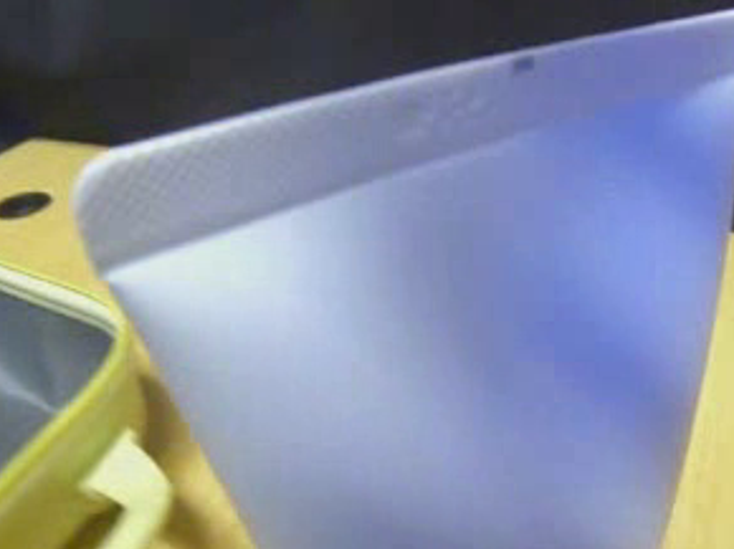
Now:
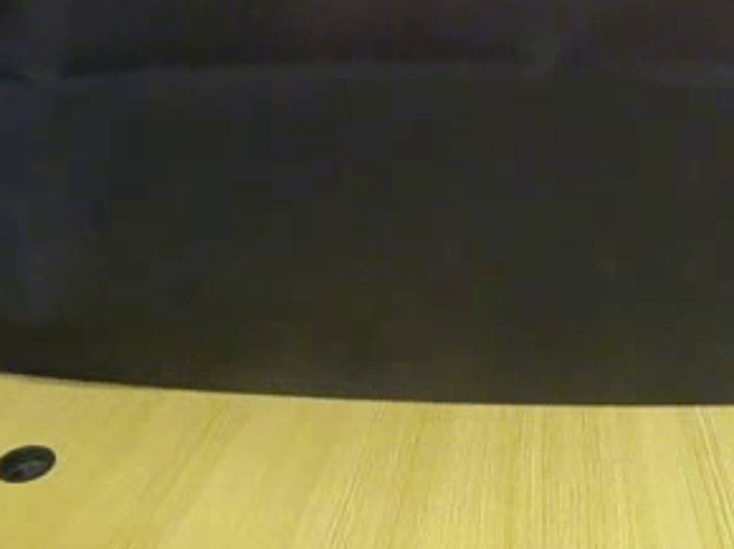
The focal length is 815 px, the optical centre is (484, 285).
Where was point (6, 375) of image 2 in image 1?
[44, 140]
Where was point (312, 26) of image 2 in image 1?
out of view
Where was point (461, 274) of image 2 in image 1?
[438, 40]
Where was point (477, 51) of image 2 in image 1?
out of view
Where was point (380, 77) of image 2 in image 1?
out of view
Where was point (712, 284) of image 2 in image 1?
hidden
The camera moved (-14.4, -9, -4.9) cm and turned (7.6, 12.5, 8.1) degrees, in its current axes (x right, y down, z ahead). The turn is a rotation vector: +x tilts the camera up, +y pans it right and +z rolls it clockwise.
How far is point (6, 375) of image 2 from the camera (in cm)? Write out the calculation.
In image 1: (44, 140)
Lens distortion: too large to triangulate
Depth by eye ≈ 63.4 cm
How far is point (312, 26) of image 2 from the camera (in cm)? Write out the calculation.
In image 1: out of view, so can't triangulate
Depth by eye ≈ 45.0 cm
